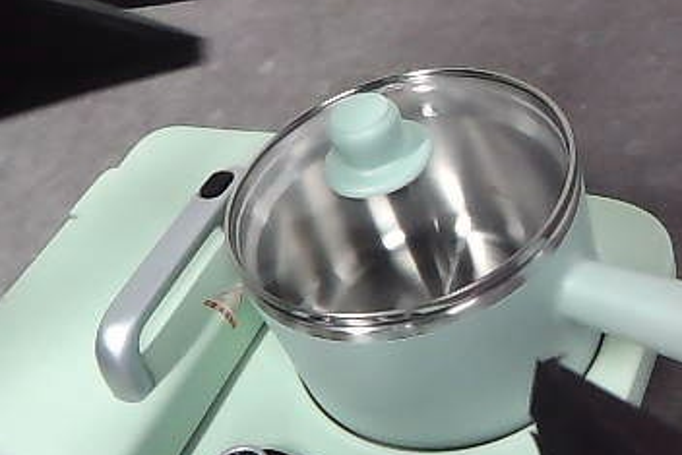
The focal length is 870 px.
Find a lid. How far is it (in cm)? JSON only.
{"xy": [398, 206], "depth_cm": 37.2}
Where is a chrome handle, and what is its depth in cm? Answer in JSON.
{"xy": [117, 349], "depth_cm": 42.4}
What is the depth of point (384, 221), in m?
0.38
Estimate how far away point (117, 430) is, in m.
0.43
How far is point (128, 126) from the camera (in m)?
0.82
